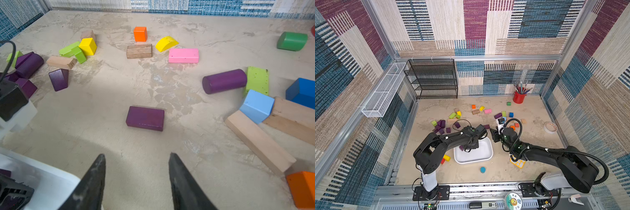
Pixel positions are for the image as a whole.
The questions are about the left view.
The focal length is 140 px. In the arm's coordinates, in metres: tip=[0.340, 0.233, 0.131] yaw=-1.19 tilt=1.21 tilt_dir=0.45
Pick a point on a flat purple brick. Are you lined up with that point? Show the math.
Flat purple brick: at (145, 118)
Going straight down, the gripper lands at: (153, 191)
Error right in the picture ≈ -0.006 m
Error up in the picture ≈ 0.087 m
Picture right, in the arm's axes = (cos(yaw), sin(yaw)) = (cos(-1.19), sin(-1.19)) = (0.372, -0.928)
Picture up, in the arm's axes = (-sin(yaw), cos(yaw)) = (0.928, 0.372)
Move = error right · picture right + error up · picture up = -0.006 · (0.372, -0.928) + 0.087 · (0.928, 0.372) = (0.079, 0.038) m
New position = tip + move = (0.340, 0.233) + (0.079, 0.038) = (0.419, 0.271) m
Length of the move = √(0.079² + 0.038²) = 0.088 m
Lined up (within 0.02 m)? 0.088 ≥ 0.02, so no
